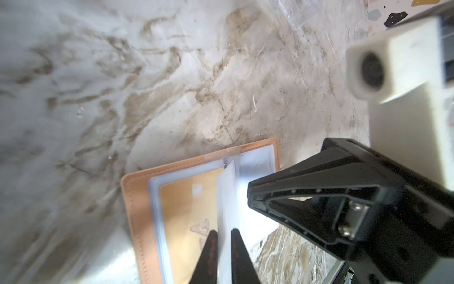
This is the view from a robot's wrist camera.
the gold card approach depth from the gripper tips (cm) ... 4
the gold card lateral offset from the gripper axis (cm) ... left 3
